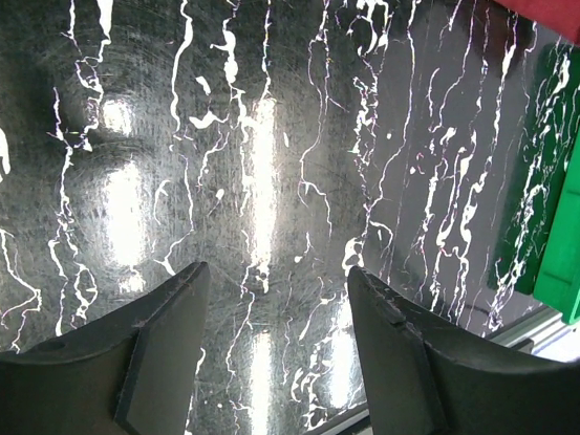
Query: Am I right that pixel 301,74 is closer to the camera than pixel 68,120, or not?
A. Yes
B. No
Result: B. No
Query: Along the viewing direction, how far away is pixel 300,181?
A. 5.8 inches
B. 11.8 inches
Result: B. 11.8 inches
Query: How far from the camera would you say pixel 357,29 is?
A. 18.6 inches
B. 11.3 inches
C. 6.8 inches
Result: B. 11.3 inches
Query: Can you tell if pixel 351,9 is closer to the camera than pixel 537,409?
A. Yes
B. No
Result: B. No
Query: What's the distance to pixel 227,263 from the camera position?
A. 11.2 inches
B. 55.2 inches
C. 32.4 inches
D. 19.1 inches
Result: A. 11.2 inches
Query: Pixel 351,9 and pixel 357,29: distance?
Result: 0.5 inches
